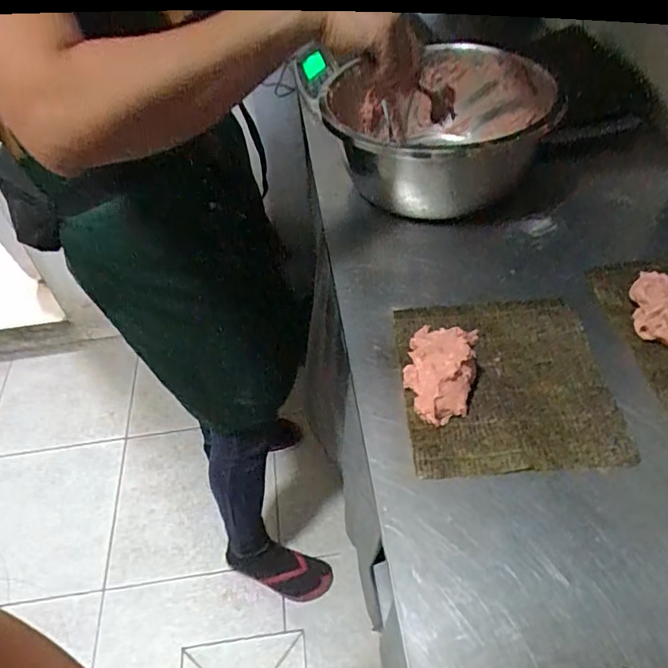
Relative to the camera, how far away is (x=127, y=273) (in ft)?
2.33

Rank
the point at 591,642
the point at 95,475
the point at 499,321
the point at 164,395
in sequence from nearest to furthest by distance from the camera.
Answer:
the point at 591,642, the point at 499,321, the point at 95,475, the point at 164,395

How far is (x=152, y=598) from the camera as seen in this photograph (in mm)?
1182

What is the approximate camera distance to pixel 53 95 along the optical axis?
385 millimetres

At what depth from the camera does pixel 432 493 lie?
453 mm

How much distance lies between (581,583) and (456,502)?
10.3cm

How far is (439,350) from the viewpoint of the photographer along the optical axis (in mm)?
517

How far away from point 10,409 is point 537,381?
1.55 metres

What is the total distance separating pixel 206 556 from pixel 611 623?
103.0cm

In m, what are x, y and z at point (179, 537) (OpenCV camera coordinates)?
(-0.359, 0.473, 1.277)

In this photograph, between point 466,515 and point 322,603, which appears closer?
point 466,515

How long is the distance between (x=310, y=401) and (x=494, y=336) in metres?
0.73

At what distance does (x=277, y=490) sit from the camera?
1.35m

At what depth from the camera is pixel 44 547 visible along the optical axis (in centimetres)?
132.0

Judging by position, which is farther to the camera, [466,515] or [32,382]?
[32,382]

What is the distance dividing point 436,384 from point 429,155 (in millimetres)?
244

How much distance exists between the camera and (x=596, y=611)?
0.38 metres

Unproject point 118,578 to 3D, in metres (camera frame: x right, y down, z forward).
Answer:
(-0.471, 0.535, 1.205)

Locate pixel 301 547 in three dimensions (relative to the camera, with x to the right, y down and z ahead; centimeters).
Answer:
(-7.2, 47.9, 123.5)

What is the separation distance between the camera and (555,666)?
36.5cm

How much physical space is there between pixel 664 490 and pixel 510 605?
0.16 m

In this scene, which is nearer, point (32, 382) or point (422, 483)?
point (422, 483)

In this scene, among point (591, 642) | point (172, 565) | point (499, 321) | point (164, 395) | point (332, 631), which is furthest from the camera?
point (164, 395)
